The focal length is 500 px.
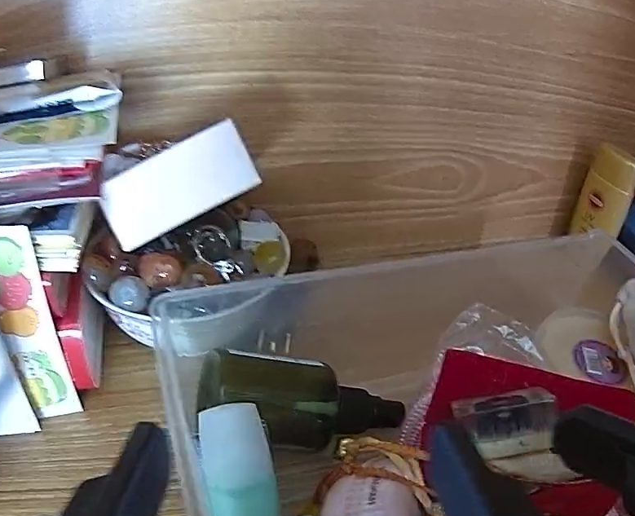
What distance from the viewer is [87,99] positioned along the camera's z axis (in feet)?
0.612

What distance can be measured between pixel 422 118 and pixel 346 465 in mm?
231

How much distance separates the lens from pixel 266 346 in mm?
228

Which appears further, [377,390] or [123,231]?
[377,390]

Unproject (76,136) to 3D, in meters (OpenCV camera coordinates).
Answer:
(-0.088, -0.047, 0.167)

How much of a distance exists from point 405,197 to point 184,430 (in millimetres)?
244

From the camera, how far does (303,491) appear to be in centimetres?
20.0

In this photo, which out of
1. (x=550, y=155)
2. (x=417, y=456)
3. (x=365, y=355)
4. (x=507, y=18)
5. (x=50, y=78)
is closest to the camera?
(x=417, y=456)

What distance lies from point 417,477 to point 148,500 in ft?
0.278

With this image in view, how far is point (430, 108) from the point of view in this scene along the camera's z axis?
0.310 metres

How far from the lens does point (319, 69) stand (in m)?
0.277

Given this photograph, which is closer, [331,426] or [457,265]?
[331,426]

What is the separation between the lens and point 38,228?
0.579 ft

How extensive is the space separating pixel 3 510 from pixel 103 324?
126mm

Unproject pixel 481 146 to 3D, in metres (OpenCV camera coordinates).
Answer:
(0.116, -0.080, 0.337)

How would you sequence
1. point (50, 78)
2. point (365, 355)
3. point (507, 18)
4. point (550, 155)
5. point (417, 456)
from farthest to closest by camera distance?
1. point (550, 155)
2. point (507, 18)
3. point (365, 355)
4. point (50, 78)
5. point (417, 456)

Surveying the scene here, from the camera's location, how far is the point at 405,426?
0.603 feet

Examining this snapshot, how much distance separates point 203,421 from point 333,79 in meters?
0.207

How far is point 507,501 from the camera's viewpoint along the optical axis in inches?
3.19

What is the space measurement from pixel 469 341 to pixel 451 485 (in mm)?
87

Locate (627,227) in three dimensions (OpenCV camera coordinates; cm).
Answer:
(24.9, -2.9, 34.8)

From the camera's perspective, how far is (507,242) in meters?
0.391

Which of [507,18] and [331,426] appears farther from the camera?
[507,18]
